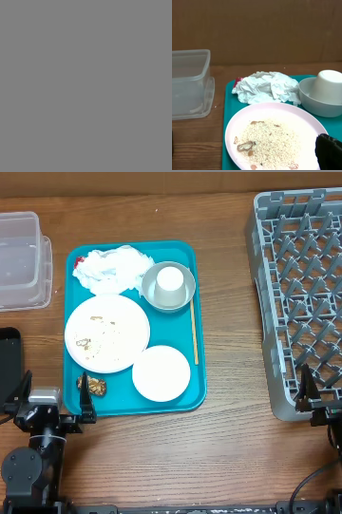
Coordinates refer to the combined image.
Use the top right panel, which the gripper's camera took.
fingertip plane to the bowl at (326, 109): 7.5 inches
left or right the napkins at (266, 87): Right
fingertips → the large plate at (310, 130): 9.5 inches
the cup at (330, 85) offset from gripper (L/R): Right: 7.0 inches
